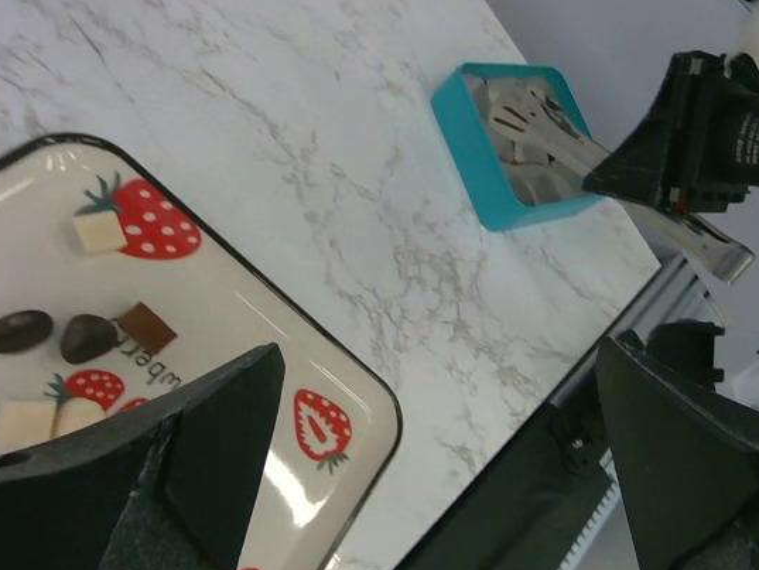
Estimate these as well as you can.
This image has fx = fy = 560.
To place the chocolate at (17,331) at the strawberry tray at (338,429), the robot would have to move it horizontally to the right in the image.
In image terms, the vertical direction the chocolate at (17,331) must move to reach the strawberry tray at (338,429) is down.
